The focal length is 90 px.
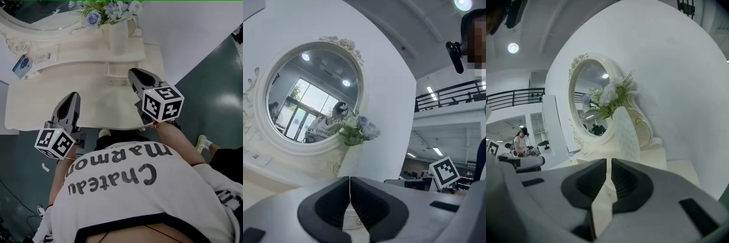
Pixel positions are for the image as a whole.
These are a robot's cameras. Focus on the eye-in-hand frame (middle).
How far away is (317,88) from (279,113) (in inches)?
8.71

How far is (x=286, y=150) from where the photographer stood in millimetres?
259

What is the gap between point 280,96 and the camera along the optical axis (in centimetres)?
29.5

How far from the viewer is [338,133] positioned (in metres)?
0.392

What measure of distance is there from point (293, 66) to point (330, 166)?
0.534m

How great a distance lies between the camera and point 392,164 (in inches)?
25.11

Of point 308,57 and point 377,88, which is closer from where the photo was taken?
point 308,57

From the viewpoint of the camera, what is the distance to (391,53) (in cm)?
82.1

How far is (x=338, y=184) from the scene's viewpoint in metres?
0.076

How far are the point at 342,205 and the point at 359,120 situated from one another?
0.781 ft

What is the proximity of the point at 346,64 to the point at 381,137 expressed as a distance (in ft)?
1.686

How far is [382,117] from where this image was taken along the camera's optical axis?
607 mm

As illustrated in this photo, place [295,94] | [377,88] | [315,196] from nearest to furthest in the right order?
[315,196] < [295,94] < [377,88]

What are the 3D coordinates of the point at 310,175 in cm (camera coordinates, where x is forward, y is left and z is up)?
(29.0, 22.0, -22.4)

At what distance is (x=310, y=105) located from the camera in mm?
377

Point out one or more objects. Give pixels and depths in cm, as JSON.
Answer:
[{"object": "flowers", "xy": [359, 127], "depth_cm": 31.1}]

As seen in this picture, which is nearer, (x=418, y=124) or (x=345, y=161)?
(x=345, y=161)

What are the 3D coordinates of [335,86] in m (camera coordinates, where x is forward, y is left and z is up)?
(0.462, 0.154, 0.193)
